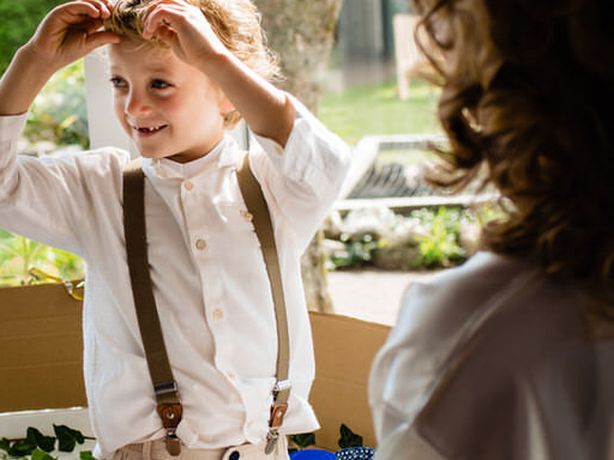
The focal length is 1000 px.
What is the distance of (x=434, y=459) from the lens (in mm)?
794

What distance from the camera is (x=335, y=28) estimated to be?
6.67 feet

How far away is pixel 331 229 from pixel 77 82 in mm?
626

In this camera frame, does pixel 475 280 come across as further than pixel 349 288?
No

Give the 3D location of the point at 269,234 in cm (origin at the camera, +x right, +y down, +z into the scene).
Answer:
(-6, 1, 158)

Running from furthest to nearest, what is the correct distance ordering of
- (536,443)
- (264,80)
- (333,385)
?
1. (333,385)
2. (264,80)
3. (536,443)

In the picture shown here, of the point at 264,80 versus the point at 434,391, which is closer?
the point at 434,391

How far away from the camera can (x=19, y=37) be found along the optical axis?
6.75ft

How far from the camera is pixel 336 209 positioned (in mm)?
2075

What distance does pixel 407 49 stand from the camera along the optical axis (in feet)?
6.45

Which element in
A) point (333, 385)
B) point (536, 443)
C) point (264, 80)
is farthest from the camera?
point (333, 385)

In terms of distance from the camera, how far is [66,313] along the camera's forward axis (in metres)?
1.91

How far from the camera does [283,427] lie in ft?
5.23

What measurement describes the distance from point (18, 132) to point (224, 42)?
36cm

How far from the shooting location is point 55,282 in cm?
191

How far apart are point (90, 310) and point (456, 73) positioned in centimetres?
91

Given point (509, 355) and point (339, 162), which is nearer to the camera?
point (509, 355)

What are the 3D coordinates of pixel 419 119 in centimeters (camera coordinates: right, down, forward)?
(21, -22, 198)

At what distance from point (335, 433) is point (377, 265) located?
39 centimetres

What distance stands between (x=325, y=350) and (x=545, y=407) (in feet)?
3.56

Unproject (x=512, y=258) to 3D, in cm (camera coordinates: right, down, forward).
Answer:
(16, 2, 82)

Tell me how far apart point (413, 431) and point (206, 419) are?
0.78 meters

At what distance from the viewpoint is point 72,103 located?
6.90 feet
